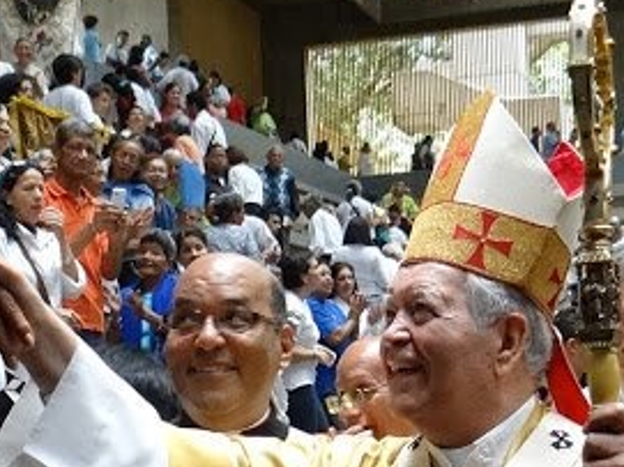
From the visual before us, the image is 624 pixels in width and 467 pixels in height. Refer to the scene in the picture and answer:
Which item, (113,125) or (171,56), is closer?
(113,125)

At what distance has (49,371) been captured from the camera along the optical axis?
237cm

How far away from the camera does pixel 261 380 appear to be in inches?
131

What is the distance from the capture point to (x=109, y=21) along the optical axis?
2330 centimetres

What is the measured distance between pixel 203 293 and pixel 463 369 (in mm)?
826

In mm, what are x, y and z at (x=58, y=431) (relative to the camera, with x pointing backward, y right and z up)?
(-2348, -378, -296)

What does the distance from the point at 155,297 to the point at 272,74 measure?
20.2 metres

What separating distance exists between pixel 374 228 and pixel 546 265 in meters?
15.8

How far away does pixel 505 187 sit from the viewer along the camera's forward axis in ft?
9.14

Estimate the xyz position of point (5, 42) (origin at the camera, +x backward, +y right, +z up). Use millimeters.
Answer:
(-15124, -2936, 1840)

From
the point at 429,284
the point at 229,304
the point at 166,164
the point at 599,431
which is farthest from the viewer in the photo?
the point at 166,164

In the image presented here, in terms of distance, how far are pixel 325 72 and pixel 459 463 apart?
27042 millimetres

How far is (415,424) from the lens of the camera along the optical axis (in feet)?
8.84

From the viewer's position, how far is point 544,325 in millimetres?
2760

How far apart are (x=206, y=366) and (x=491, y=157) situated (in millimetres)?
794

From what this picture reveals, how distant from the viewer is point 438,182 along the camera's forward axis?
9.45 ft

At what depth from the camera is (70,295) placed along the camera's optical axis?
6700 mm

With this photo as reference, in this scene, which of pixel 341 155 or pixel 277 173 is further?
pixel 341 155

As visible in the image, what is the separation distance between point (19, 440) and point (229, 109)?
63.6 feet

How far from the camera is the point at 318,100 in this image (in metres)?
29.4

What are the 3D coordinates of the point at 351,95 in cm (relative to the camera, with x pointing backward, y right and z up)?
(-2973, 71, 255)

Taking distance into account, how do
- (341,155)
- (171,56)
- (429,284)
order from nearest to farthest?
(429,284)
(171,56)
(341,155)

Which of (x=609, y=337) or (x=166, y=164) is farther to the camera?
(x=166, y=164)
